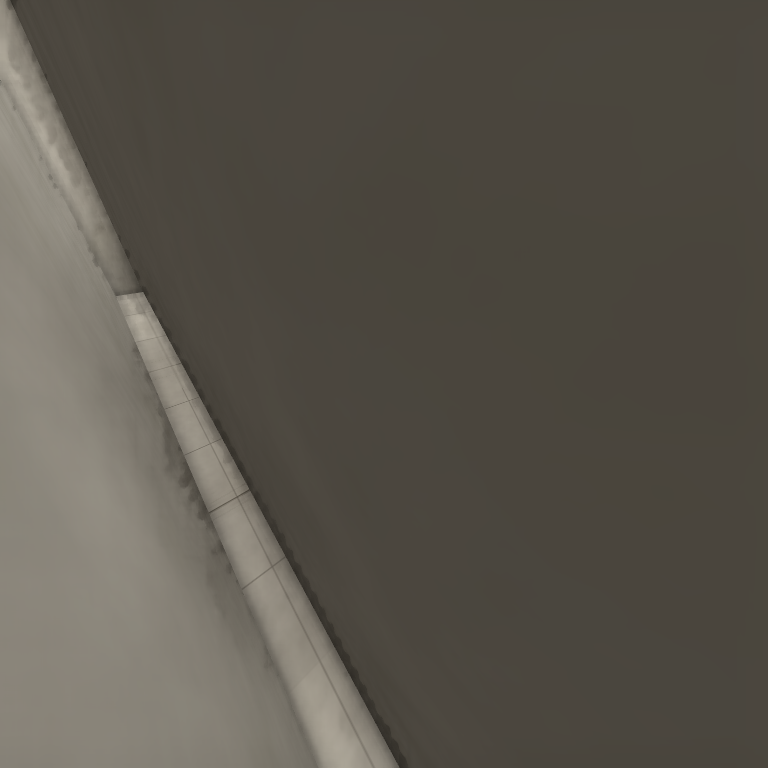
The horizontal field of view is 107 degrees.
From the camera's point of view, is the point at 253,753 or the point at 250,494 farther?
the point at 250,494

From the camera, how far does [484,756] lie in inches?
8.05

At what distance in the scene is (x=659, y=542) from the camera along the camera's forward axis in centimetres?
6.4

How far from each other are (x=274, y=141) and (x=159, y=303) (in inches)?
50.33

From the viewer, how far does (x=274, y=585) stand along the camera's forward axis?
925mm

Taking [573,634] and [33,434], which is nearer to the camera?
[573,634]

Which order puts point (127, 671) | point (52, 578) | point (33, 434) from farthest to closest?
point (33, 434) > point (127, 671) > point (52, 578)

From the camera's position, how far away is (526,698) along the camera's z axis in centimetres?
13.2

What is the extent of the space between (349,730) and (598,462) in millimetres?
1120

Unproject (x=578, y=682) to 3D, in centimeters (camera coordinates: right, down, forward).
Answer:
(7.0, 10.7, 10.1)

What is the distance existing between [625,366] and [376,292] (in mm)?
77

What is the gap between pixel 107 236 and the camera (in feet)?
5.551

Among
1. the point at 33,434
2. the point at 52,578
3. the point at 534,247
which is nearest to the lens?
the point at 534,247

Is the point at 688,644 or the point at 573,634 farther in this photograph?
the point at 573,634

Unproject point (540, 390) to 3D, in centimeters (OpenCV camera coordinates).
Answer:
(4.0, 0.2, 7.2)

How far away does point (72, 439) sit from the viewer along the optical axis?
23.5 centimetres

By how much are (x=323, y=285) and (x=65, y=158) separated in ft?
7.630

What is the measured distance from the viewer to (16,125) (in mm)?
958

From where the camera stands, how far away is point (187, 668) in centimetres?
24.1

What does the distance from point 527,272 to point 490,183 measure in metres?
0.021

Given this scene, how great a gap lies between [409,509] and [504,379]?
101mm

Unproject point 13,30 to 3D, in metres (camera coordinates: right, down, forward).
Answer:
(-1.525, -1.455, 1.158)

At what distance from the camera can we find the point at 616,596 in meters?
0.077
